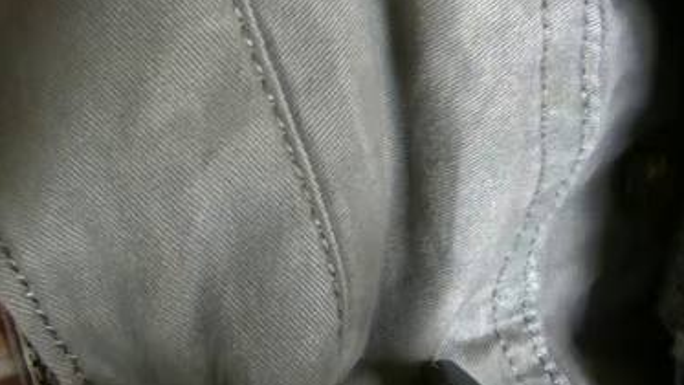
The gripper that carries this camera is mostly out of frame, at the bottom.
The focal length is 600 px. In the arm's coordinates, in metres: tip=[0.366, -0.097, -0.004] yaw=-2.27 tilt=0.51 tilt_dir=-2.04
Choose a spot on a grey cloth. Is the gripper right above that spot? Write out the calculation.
Grey cloth: pixel (351, 109)
Where the gripper would land: (287, 383)
Error right in the picture ≈ 0.007 m
Error up in the picture ≈ 0.045 m
Picture right, in the arm's axes = (cos(yaw), sin(yaw)) = (cos(-2.27), sin(-2.27)) = (-0.644, -0.765)
Picture up, in the arm's axes = (-sin(yaw), cos(yaw)) = (0.765, -0.644)
Move = error right · picture right + error up · picture up = 0.007 · (-0.644, -0.765) + 0.045 · (0.765, -0.644) = (0.030, -0.034) m
Target = tip + move = (0.366, -0.097) + (0.030, -0.034) = (0.396, -0.131) m
Distance to move = √(0.030² + (-0.034)²) = 0.045 m
Lined up (within 0.02 m)? 0.045 ≥ 0.02, so no
